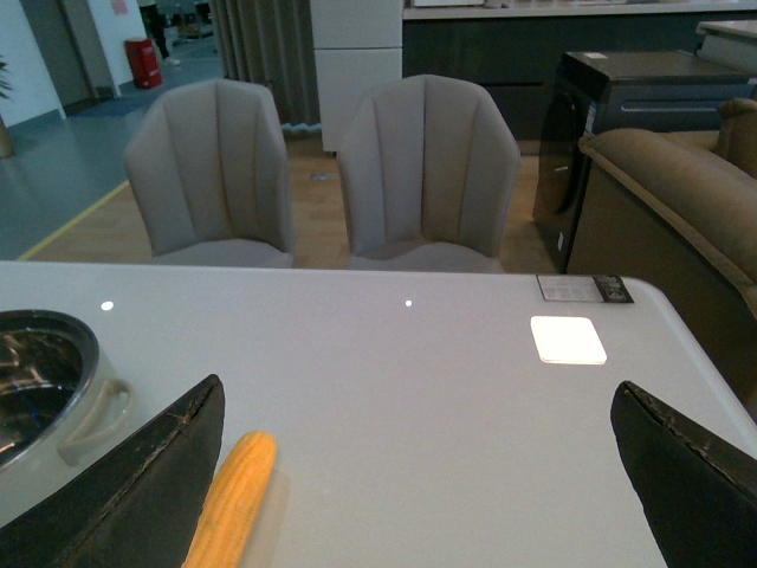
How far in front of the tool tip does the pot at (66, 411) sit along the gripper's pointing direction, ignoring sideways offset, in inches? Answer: 7.6 in
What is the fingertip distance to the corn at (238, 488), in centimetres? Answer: 36.2 cm
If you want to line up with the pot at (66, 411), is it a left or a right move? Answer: Left
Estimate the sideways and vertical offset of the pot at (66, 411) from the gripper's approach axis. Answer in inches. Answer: Left: 10.0 in; down: 7.8 in
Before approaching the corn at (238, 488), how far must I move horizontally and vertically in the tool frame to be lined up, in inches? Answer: Left: 5.1 in; down: 11.1 in
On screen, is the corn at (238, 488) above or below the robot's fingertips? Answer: Below
